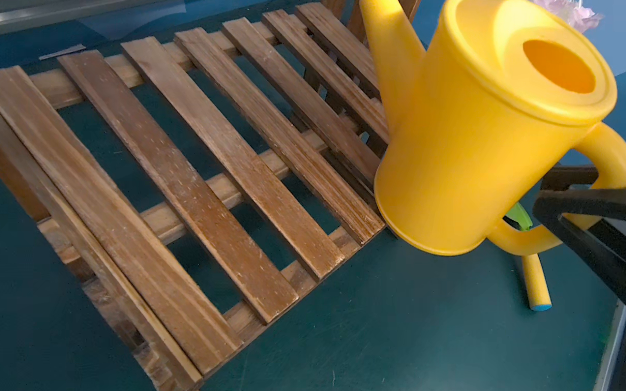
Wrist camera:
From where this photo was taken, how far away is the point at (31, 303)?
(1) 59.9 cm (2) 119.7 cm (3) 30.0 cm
(3)
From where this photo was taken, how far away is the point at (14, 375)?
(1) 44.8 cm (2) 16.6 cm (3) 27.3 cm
(3)
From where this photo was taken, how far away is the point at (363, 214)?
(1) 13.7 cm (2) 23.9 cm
(2)
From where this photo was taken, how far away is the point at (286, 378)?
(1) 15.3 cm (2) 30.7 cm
(2)
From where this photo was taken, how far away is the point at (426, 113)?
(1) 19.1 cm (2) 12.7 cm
(1)
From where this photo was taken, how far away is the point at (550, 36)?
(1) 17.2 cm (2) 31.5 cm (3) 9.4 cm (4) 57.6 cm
(1)
